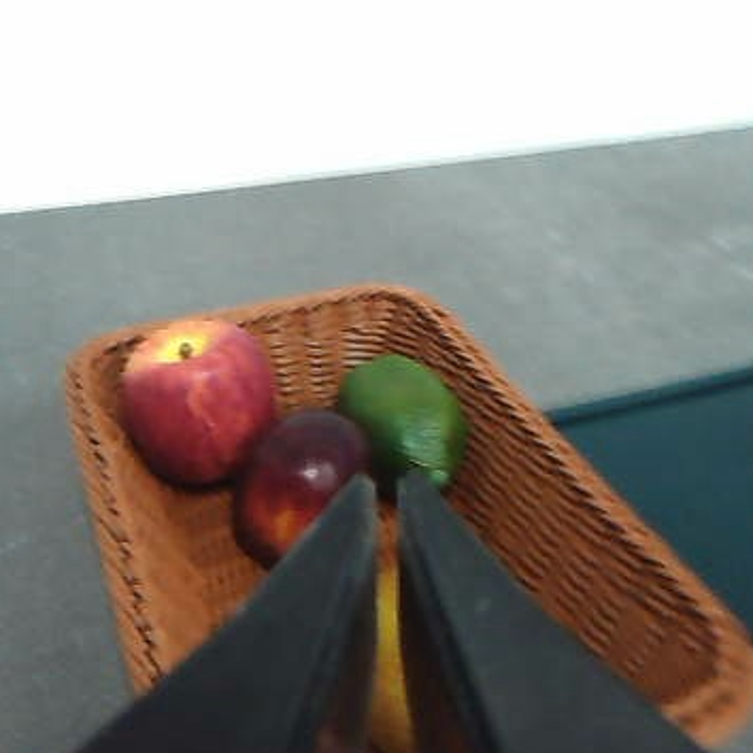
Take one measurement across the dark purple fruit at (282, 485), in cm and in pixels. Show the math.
Physical span: about 6.7 cm
Opposite edges: (236, 535), (346, 419)
Span in pixels = sqrt((346 - 236)^2 + (535 - 419)^2) = 160 px
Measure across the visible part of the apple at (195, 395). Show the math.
Physical span: about 7.5 cm
Opposite edges: (146, 462), (246, 329)
Span in pixels = sqrt((246 - 146)^2 + (462 - 329)^2) = 166 px
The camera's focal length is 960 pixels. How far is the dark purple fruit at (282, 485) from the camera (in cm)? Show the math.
Distance = focal length * physical span / span in pixels = 960 * 6.7 / 160 = 40.2 cm
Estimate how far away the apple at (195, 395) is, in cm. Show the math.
Distance = focal length * physical span / span in pixels = 960 * 7.5 / 166 = 43.4 cm
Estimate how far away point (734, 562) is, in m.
0.443
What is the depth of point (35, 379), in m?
0.555
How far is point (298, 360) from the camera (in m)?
0.520
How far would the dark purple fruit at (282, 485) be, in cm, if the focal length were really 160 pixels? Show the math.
Distance = focal length * physical span / span in pixels = 160 * 6.7 / 160 = 6.7 cm
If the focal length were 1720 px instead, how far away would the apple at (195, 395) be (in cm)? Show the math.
Distance = focal length * physical span / span in pixels = 1720 * 7.5 / 166 = 77.7 cm
